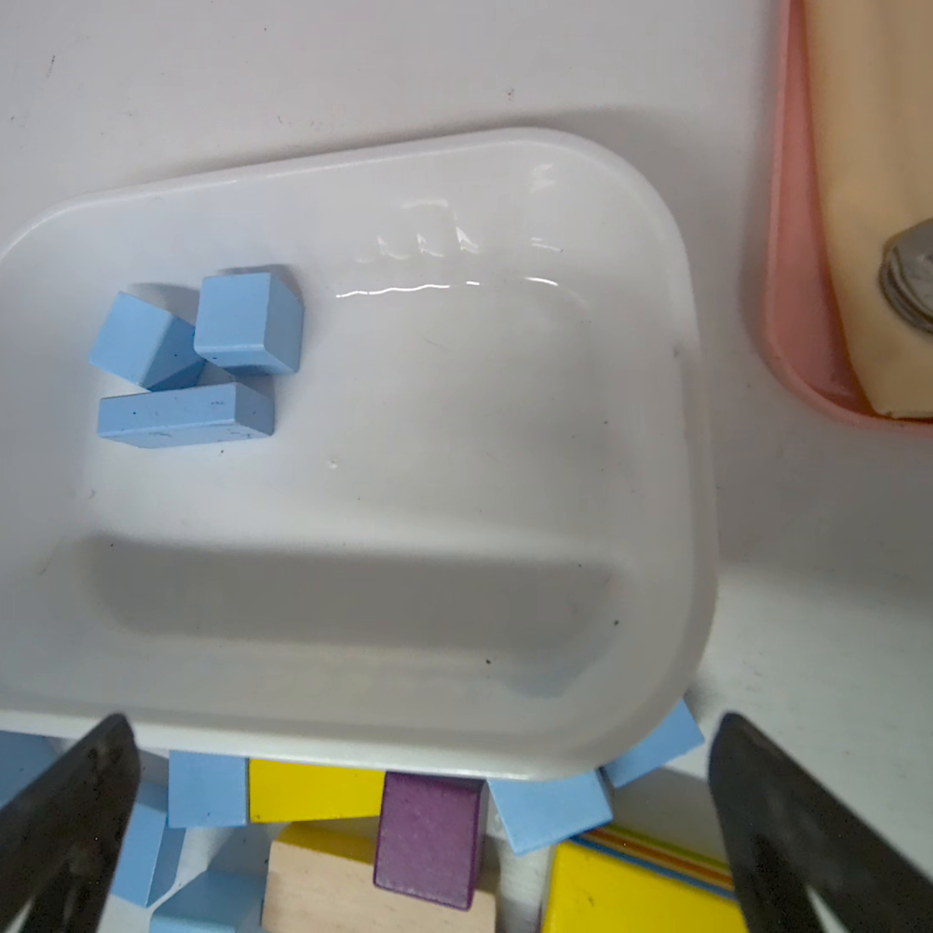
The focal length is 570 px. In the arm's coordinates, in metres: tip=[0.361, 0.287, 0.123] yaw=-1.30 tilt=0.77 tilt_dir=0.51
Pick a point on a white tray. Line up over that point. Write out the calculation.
White tray: pixel (685, 408)
Where the gripper would land: (495, 670)
Offset right in the image ≈ 0.056 m
Offset up in the image ≈ 0.066 m
Image right, in the arm's axes = (cos(yaw), sin(yaw)) = (cos(-1.30), sin(-1.30)) = (0.267, -0.964)
Image up, in the arm's axes = (-sin(yaw), cos(yaw)) = (0.964, 0.267)
Move = offset right × image right + offset up × image up = 0.056 × (0.267, -0.964) + 0.066 × (0.964, 0.267) = (0.079, -0.036) m
Goal = tip + move = (0.361, 0.287) + (0.079, -0.036) = (0.440, 0.251) m
Length of the move = √(0.079² + (-0.036)²) = 0.087 m
Lined up before moving (within 0.02 m)? 0.087 ≥ 0.02, so no
